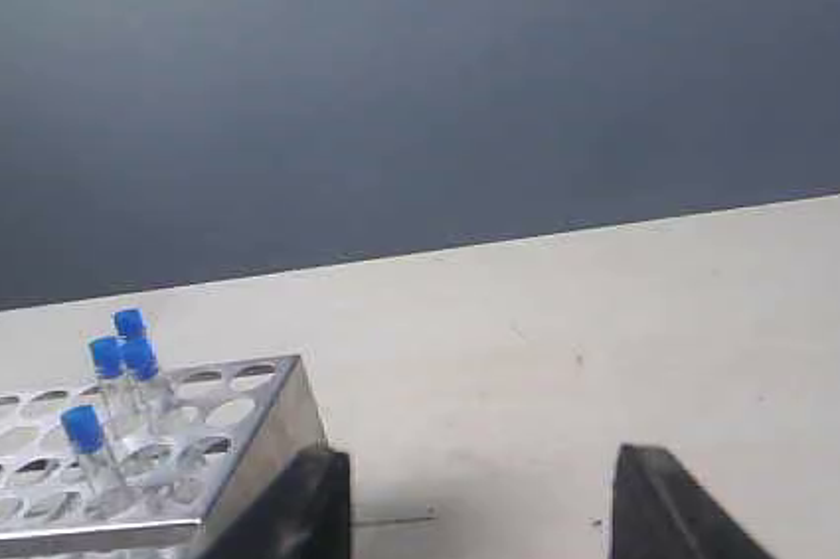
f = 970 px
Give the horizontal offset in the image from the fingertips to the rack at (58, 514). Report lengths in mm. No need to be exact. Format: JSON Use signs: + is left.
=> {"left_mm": 159}
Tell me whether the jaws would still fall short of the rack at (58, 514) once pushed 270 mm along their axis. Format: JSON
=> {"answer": false}
